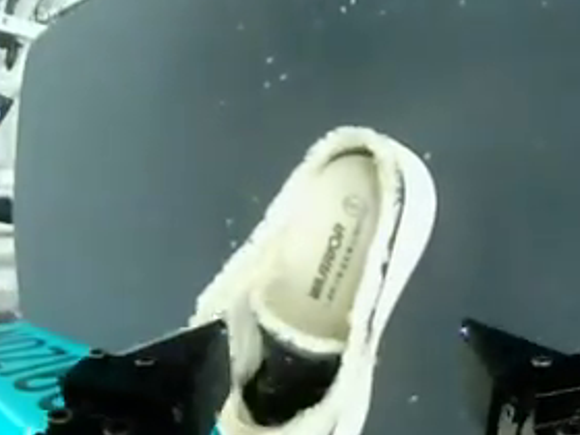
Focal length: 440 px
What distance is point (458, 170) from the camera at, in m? 0.242 m
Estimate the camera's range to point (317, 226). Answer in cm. 25.9 cm
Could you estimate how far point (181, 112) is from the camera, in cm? 36.1 cm
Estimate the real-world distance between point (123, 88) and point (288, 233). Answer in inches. 10.6 in
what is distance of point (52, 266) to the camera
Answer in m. 0.497 m
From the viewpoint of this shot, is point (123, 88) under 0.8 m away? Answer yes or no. yes
